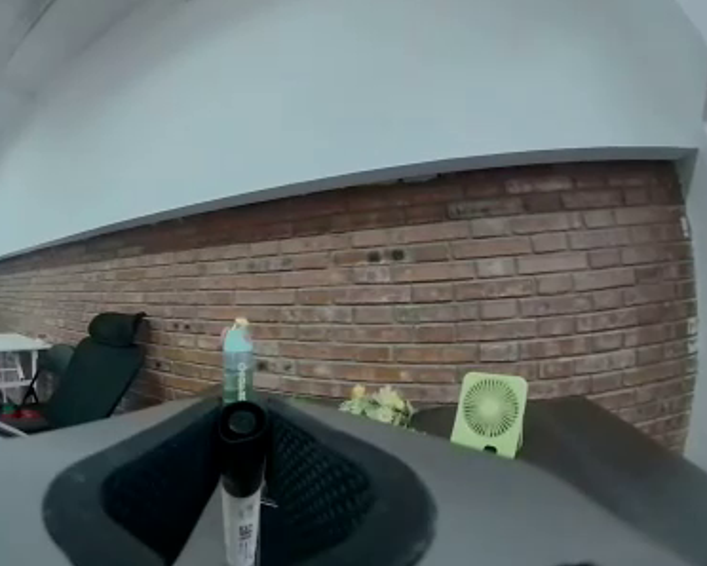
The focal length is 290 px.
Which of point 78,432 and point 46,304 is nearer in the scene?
point 78,432

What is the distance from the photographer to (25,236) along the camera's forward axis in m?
1.15

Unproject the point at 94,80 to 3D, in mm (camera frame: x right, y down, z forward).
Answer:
(-1594, -1378, 1103)

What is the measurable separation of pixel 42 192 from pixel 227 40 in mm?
1643

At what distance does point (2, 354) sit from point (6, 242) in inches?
46.40

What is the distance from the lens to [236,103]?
0.89m

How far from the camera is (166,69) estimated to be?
3.192ft

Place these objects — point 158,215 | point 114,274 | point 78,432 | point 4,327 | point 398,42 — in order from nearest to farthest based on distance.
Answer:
point 78,432 < point 398,42 < point 158,215 < point 114,274 < point 4,327

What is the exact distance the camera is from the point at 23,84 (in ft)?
3.83

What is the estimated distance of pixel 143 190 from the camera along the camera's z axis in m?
0.94

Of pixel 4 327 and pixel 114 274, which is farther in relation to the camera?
pixel 4 327

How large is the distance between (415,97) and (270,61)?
0.56m

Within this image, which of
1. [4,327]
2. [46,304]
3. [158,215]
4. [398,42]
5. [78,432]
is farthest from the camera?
[4,327]

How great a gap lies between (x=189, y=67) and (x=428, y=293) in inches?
53.60

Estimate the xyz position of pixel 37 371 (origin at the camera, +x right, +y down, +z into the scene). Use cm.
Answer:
(-186.6, 61.8, 103.2)

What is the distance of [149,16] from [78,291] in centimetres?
185.1

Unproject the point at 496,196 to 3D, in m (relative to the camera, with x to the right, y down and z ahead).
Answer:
(0.450, -0.253, 0.882)

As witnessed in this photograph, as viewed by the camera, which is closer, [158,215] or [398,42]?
[398,42]

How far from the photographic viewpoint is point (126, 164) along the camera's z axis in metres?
0.97

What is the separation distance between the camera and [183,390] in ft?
3.29

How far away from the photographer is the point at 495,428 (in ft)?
1.81

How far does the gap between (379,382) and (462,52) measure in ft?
3.45

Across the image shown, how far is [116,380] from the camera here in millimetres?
791
